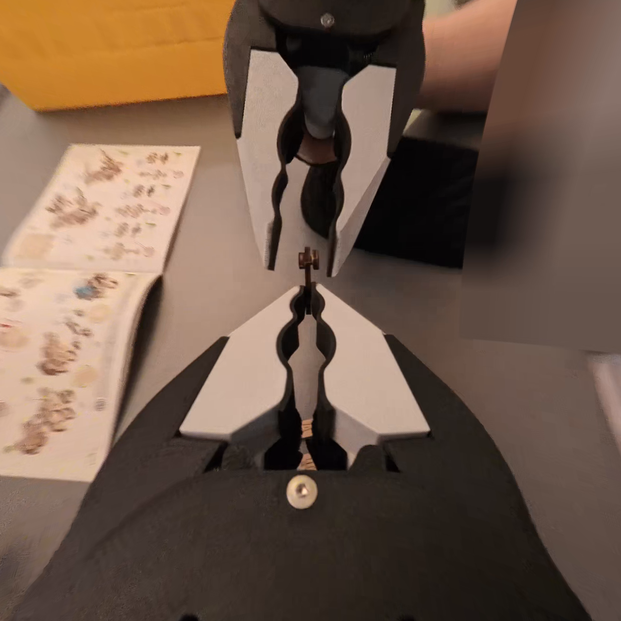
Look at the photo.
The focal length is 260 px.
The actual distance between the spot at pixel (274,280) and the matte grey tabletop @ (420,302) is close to 12.0 cm.
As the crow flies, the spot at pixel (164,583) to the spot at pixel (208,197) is 27.2 cm.
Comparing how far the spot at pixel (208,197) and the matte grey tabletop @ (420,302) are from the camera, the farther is the spot at pixel (208,197).
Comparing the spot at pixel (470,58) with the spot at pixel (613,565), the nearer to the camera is the spot at pixel (613,565).
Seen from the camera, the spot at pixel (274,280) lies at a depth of 21.8 cm.
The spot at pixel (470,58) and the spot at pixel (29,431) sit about 44.3 cm from each other.
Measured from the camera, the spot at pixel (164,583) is 4.0 cm away.
